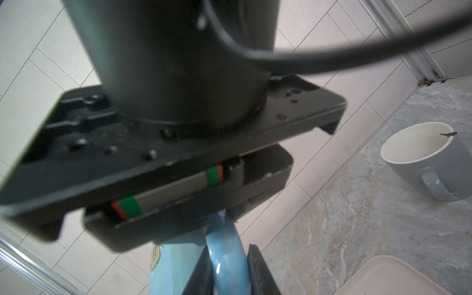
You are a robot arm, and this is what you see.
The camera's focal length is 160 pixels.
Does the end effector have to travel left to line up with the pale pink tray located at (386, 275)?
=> No
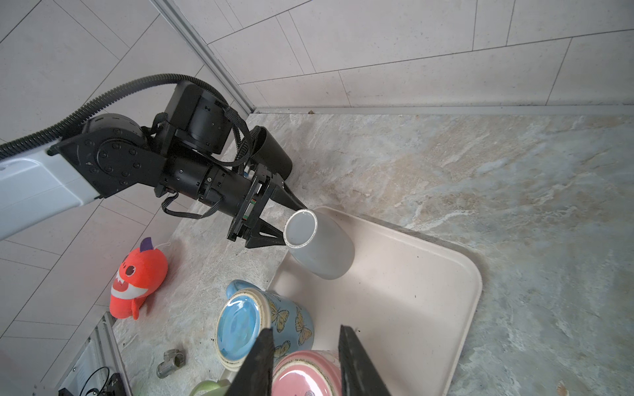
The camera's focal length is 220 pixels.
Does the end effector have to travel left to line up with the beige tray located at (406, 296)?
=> No
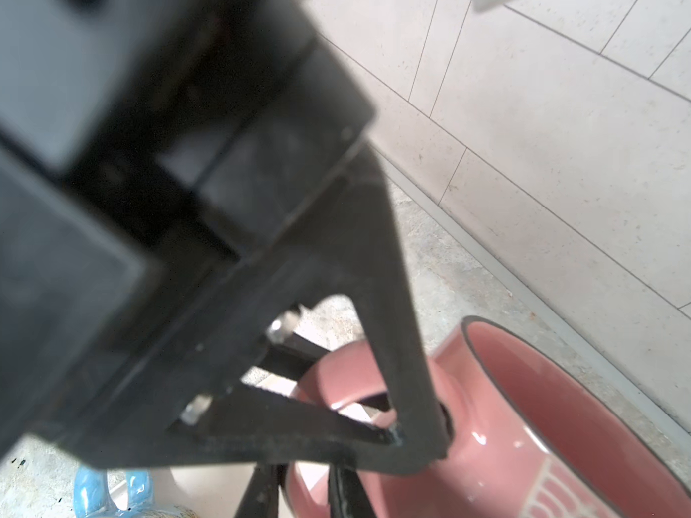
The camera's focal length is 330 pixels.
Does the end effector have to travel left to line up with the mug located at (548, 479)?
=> No
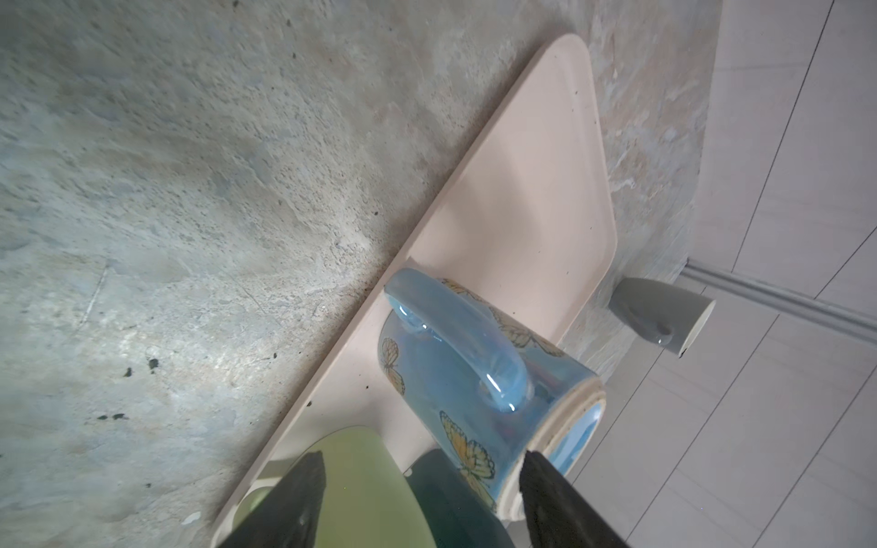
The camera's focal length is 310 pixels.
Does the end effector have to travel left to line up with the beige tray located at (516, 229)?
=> No
